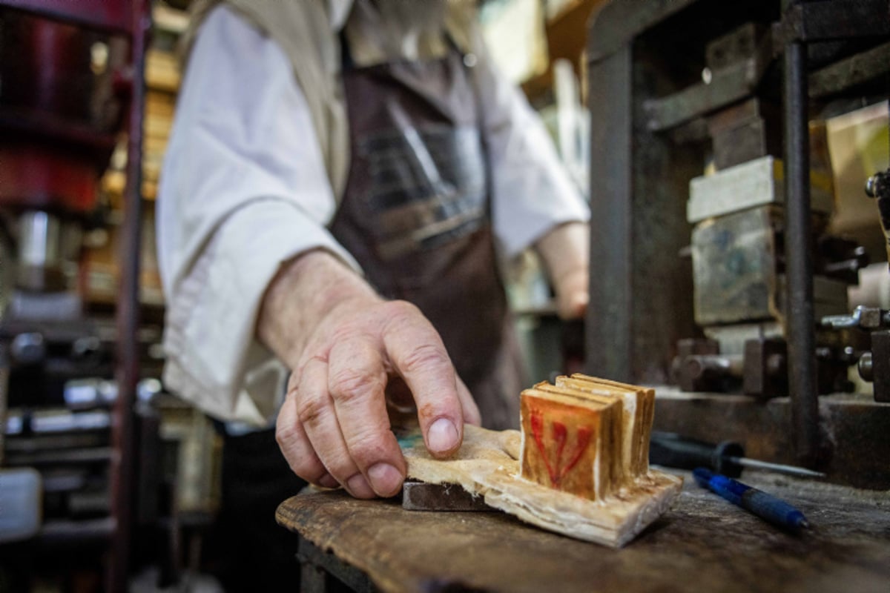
distance the screwdriver shaft seen at (775, 467) and the workshop tool seen at (711, 457)
Round it. Best guess: 5 centimeters.
Can I get the width of the wooden mold? Round it. Just about 10 centimeters.
ok so the wooden mold and the workshop tool seen at (711, 457), which one is further away from the camera in this shot The workshop tool is deeper.
What's the camera's distance to the screwdriver shaft? Round it. About 62 centimeters.
